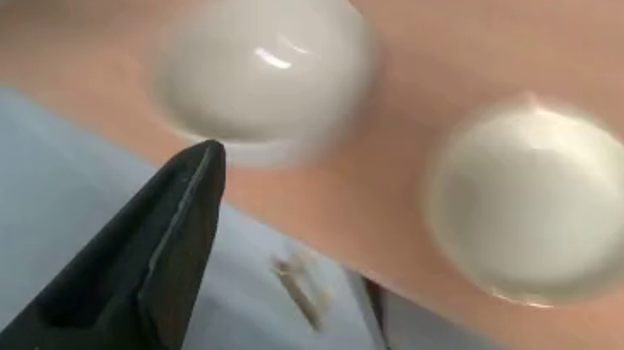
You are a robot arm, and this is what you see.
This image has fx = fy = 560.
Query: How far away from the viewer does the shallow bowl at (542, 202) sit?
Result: Looks like 35.7 cm.
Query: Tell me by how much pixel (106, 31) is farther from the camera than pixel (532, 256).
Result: The gap is 20.9 cm.
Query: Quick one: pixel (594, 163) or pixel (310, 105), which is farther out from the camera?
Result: pixel (310, 105)
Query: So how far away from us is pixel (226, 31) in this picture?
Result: Maybe 44.0 cm.
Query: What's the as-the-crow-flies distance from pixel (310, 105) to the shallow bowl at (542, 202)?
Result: About 18.6 cm, straight-line.
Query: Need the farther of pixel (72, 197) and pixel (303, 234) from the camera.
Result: Pixel (72, 197) is more distant.
